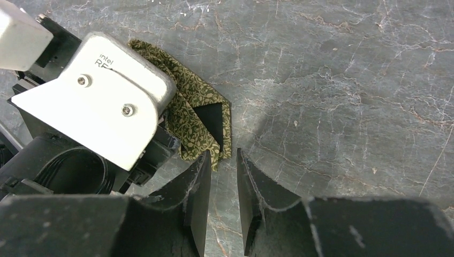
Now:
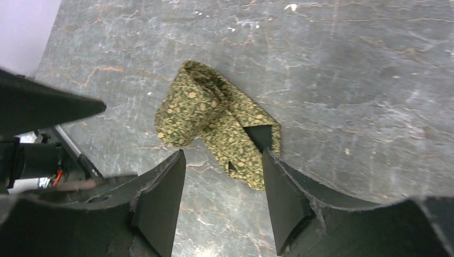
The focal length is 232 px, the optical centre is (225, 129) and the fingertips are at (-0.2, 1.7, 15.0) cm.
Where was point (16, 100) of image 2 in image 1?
out of view
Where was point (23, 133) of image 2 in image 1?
out of view
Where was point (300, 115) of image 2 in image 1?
[250, 92]
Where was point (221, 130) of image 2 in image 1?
[172, 112]
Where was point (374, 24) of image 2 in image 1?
[313, 2]
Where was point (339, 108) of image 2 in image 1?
[286, 82]
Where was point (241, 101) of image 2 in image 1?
[192, 82]
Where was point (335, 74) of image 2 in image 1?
[282, 50]
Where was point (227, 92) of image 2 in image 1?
[178, 74]
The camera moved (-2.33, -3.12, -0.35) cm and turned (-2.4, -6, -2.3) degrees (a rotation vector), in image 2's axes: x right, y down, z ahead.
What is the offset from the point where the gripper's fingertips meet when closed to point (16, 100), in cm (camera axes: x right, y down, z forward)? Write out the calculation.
Match in image 1: out of view, so can't triangulate
Depth by eye ≈ 15.6 cm
Right of the camera ≈ -14.2 cm
Down from the camera ≈ -1.9 cm
From the fingertips = (right, down, depth) − fingertips = (-14.2, -1.9, 15.6) − (-0.2, 1.7, 15.0) = (-14.0, -3.6, 0.6) cm
Would the fingertips close on that exact spot? no
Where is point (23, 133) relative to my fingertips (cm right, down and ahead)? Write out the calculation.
Match in image 1: out of view, so can't triangulate
Depth by eye ≈ 18.0 cm
Right of the camera ≈ -15.9 cm
Down from the camera ≈ 0.3 cm
From the fingertips = (right, down, depth) − fingertips = (-15.9, 0.3, 18.0) − (-0.2, 1.7, 15.0) = (-15.7, -1.4, 3.0) cm
Would the fingertips close on that exact spot? no
